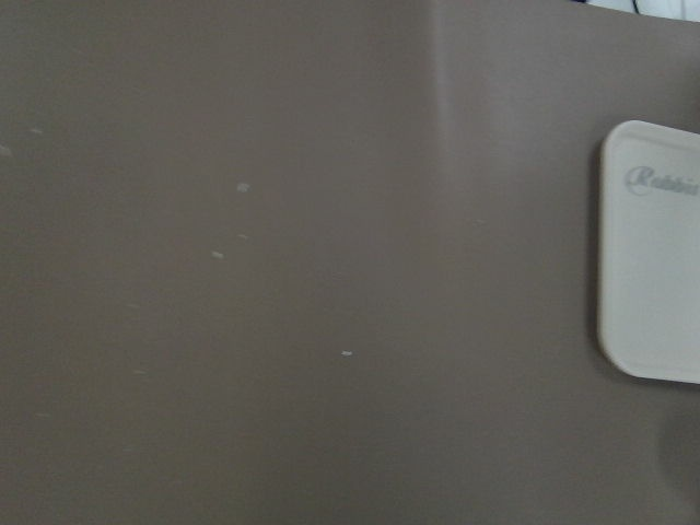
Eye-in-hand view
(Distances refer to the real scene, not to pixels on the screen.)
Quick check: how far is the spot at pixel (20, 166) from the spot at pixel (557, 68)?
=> around 43 cm
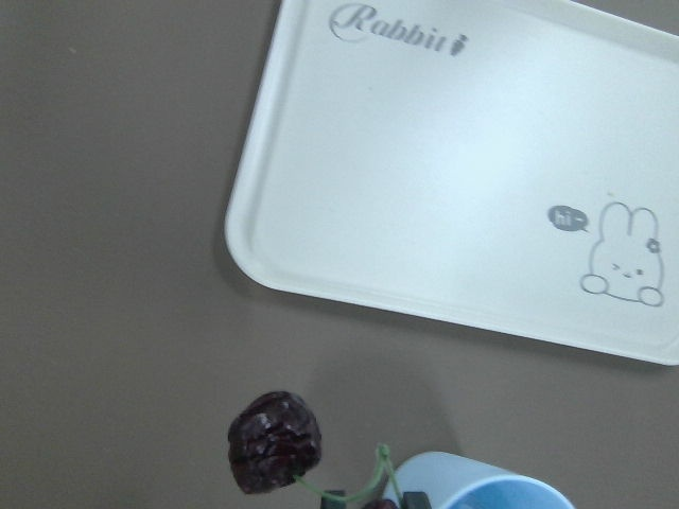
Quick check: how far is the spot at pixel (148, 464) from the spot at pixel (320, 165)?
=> around 18 cm
